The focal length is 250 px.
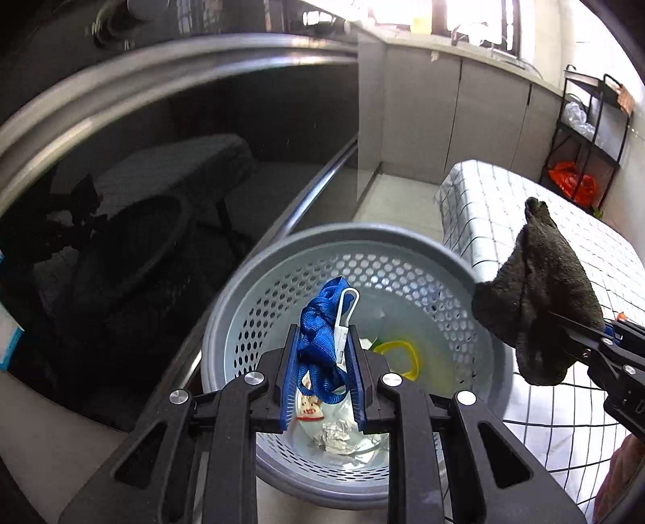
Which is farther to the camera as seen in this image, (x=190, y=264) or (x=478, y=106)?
(x=478, y=106)

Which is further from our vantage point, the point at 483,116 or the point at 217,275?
the point at 483,116

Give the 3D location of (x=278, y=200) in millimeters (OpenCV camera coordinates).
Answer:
(-73, -115, 390)

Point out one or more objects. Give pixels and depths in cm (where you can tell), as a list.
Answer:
- grey perforated basket (351, 258): 29.0 cm
- dark green fuzzy cloth (536, 294)
- bunched blue strap (319, 339): 10.6 cm
- printed wrapper (311, 409): 34.9 cm
- crumpled foil scrap (335, 433): 30.3 cm
- white plastic clip (343, 319): 12.0 cm

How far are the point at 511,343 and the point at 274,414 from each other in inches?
5.35

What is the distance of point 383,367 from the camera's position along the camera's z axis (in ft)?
0.289

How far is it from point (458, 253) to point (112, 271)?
434 mm

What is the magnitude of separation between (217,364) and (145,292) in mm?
107

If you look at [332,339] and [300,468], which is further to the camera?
[300,468]

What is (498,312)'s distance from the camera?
107 millimetres

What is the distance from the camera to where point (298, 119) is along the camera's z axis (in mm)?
365

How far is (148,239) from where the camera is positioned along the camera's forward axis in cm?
18.7

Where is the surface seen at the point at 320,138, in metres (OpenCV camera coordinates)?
(-0.006, -0.277, 0.469)

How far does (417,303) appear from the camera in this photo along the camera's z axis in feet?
0.961

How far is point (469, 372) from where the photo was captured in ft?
0.666

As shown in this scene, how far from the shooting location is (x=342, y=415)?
34.4 cm

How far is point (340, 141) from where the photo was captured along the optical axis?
1.914 feet

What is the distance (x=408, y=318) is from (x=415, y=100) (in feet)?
3.616
